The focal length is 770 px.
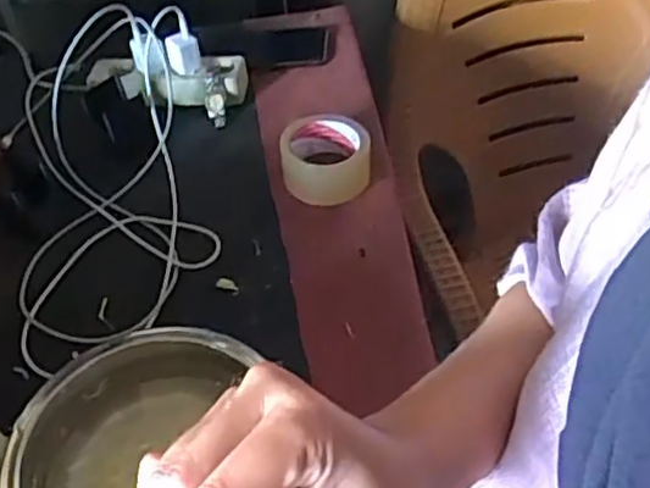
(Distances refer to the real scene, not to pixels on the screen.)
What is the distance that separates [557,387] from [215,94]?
0.73 meters

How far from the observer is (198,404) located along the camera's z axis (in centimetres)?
67.3

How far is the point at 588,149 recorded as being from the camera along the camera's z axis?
4.461 feet

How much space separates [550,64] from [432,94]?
0.22m

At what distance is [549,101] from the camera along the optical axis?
1.33 metres

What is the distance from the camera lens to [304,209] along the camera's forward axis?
2.794 feet

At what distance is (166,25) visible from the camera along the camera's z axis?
37.85 inches

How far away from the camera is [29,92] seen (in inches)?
39.85

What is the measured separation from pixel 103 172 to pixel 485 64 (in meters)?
0.69

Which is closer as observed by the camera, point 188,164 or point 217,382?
point 217,382

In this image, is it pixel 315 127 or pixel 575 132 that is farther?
pixel 575 132

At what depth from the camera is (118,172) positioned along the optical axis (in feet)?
2.85

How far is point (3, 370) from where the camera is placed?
0.73 metres

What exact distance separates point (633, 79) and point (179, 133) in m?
0.84

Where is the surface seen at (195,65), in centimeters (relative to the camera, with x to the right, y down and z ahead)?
(-16.4, -22.7, 96.9)

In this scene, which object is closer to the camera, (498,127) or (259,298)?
(259,298)

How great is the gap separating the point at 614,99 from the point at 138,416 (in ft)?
3.42

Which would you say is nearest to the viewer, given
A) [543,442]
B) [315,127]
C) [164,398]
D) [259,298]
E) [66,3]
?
[543,442]

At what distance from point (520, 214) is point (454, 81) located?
26.3cm

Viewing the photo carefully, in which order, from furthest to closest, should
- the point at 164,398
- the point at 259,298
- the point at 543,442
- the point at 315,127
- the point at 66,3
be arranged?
the point at 66,3 → the point at 315,127 → the point at 259,298 → the point at 164,398 → the point at 543,442

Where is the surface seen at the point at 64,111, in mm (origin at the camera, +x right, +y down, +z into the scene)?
(-300, -152, 871)

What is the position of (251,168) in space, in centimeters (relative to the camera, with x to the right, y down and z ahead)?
(-8.5, -8.7, 88.5)

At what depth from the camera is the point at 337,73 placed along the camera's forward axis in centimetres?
102.9
